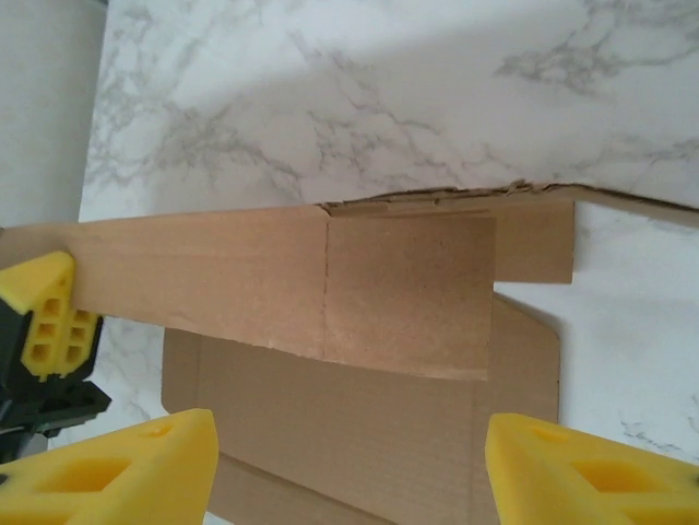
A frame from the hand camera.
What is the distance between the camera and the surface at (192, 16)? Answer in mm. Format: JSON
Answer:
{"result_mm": 461}
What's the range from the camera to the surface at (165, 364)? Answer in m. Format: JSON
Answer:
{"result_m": 0.445}
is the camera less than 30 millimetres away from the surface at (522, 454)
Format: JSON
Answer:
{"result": false}
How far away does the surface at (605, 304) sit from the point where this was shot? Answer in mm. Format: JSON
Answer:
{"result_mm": 225}
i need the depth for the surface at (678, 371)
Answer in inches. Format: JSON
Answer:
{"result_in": 8.1}
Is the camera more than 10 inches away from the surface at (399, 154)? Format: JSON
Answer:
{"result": true}
